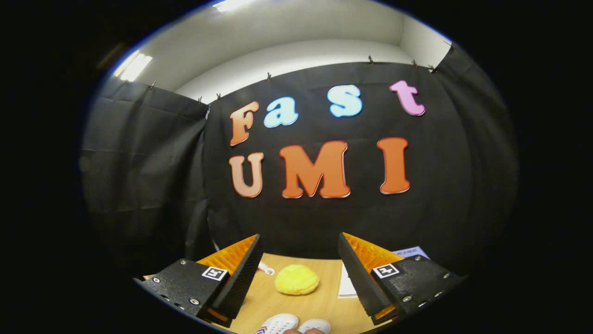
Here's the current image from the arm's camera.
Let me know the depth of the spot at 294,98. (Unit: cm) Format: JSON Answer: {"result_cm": 86.0}
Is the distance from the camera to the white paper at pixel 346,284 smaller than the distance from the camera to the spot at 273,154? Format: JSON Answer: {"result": true}
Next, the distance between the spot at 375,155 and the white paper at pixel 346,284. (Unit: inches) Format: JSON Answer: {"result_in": 26.4}
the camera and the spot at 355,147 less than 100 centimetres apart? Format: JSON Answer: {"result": true}
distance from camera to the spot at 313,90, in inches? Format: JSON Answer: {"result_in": 32.1}
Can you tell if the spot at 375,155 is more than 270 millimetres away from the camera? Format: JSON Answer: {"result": true}
